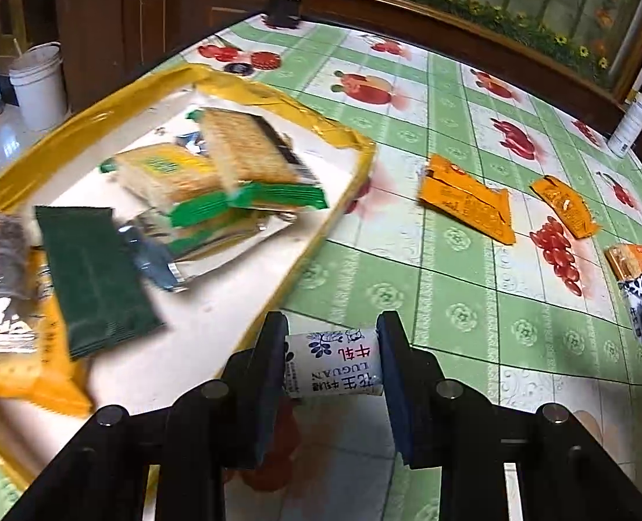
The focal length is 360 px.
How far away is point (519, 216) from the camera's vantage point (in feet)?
0.941

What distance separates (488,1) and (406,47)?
802 mm

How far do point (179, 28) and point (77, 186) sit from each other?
131.6cm

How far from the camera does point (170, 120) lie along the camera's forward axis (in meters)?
0.273

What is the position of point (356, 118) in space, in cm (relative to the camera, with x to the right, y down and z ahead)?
(3.5, -14.1, 33.6)

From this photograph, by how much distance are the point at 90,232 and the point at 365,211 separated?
0.598 ft

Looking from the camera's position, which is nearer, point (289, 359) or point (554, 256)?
point (289, 359)

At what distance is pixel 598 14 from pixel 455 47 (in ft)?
2.152

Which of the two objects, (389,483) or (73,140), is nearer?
(389,483)

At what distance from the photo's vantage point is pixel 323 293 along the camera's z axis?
207 millimetres

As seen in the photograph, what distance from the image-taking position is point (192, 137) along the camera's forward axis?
0.770 feet

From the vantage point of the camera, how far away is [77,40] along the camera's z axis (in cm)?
104.6

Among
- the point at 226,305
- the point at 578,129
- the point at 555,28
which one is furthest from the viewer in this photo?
the point at 555,28

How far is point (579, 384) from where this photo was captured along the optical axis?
0.190 metres

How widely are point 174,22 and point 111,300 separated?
1423 mm

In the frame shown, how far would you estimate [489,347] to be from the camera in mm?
202

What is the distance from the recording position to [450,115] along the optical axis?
38.7 centimetres

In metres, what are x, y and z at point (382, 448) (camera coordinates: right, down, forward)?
(0.029, 0.093, 0.157)

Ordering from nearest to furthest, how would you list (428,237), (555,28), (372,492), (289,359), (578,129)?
1. (289,359)
2. (372,492)
3. (428,237)
4. (578,129)
5. (555,28)

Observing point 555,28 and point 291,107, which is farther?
point 555,28

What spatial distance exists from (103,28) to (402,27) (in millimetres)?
1157

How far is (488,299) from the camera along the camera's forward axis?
224 mm

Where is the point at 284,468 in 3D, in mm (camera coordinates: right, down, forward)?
(-17, 96, 144)
